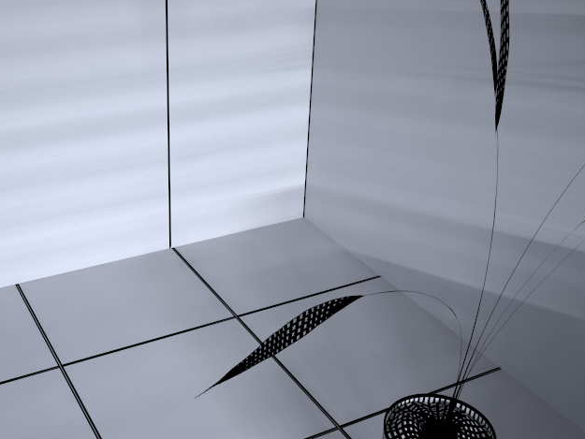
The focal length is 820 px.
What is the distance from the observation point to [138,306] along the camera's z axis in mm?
2791

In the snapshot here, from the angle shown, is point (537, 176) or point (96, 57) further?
point (96, 57)

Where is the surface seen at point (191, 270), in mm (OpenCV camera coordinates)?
(-372, 185, 3025)

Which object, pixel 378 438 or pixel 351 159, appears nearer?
pixel 378 438

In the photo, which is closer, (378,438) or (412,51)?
(378,438)

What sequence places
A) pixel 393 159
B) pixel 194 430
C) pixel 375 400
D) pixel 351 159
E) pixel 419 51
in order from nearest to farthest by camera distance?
1. pixel 194 430
2. pixel 375 400
3. pixel 419 51
4. pixel 393 159
5. pixel 351 159

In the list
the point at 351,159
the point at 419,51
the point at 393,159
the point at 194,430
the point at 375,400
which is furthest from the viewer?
the point at 351,159

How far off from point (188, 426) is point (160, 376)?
0.77 ft

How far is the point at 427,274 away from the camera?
2.82 m

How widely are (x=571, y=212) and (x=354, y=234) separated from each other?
105 centimetres

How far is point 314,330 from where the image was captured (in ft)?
8.94

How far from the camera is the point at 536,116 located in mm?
2268

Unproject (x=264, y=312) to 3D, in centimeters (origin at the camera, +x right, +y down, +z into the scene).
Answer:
(-10, 31, 281)

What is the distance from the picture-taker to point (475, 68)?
7.95 feet

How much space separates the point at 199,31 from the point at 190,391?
124 cm

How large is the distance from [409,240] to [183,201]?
855 millimetres

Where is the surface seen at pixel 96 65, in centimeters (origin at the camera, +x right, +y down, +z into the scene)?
(-65, -51, 269)

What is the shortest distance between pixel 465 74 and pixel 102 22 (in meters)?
1.17

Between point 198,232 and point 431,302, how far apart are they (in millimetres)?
937

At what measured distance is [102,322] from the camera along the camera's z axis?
2697 mm

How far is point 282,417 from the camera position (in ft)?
7.68

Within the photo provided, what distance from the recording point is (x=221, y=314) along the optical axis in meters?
2.78

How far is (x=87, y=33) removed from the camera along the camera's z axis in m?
2.63
